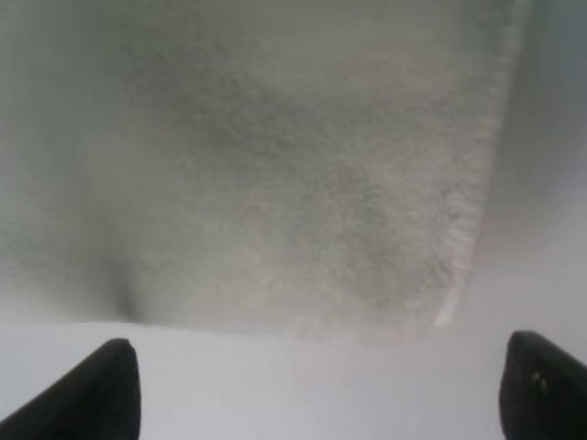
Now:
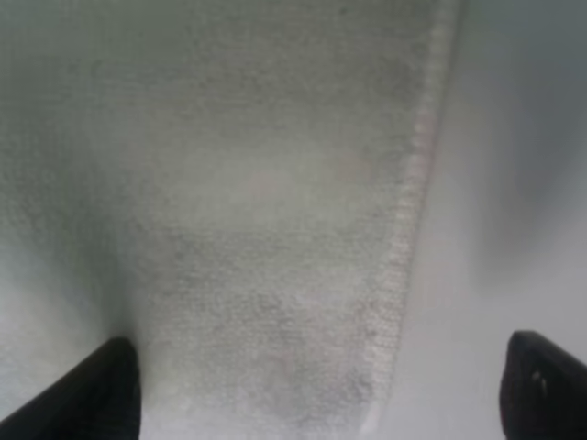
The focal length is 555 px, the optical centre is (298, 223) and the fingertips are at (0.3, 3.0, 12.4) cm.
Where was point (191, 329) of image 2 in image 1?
[280, 195]
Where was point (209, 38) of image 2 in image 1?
out of view
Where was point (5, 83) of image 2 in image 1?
out of view
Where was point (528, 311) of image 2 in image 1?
out of view
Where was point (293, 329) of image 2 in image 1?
[378, 206]
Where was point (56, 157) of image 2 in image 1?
out of view
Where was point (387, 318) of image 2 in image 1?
[472, 200]
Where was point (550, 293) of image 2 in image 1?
out of view
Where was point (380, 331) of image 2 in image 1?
[464, 213]
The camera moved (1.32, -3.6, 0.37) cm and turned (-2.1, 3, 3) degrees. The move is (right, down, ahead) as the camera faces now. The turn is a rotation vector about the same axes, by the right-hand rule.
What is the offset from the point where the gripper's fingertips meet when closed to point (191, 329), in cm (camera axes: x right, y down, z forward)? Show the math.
Same point in image 1: (280, 195)
Lens distortion: small
With the camera's turn undone = (280, 195) rotated by (2.1, -3, -3) degrees = (249, 176)
Disparity in y = 176 - 329 = -153 px
Pixels from centre = 176 - 223 = -47 px
Depth = (focal length * move down - pixels from centre * move ahead) / disparity = (555 * (-3.6) - (-47) * 0.37) / (-153) = (-1998 - (-17.39)) / (-153) = -1980.61 / (-153) = 12.9 cm
Right of the camera = (x - centre x) * depth / focal length = (191 - 298) * 12.9 / 555 = -2.5 cm
Down from the camera = (y - centre y) * depth / focal length = (329 - 223) * 12.9 / 555 = 2.5 cm
From the fingertips = (right, down, depth) - fingertips = (-2.5, 2.5, 12.9) - (0.3, 3.0, 12.4) = (-2.8, -0.5, 0.5) cm
Between the fingers? maybe
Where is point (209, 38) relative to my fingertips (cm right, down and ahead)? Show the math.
Same point in image 1: out of view, so can't triangulate
Estimated depth ≈ 11.0 cm
Right of the camera = (x - centre x) * depth / focal length = (209 - 298) * 11.0 / 555 = -1.8 cm
Down from the camera = (y - centre y) * depth / focal length = (38 - 223) * 11.0 / 555 = -3.7 cm
From the fingertips = (right, down, depth) - fingertips = (-1.8, -3.7, 11.0) - (0.3, 3.0, 12.4) = (-2.1, -6.7, -1.4) cm
Between the fingers? no
